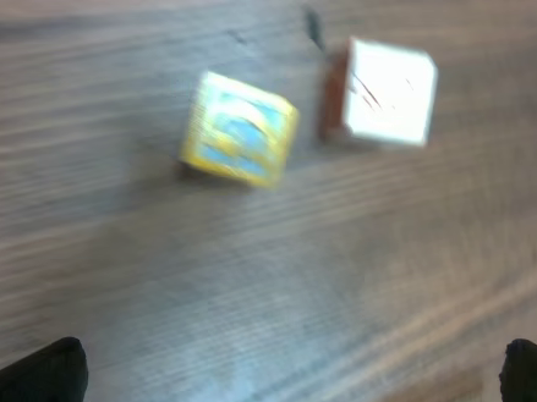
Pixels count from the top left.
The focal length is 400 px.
**What is the current distance between the fingertips and the frog-printed end block, in cm?**
about 7.5 centimeters

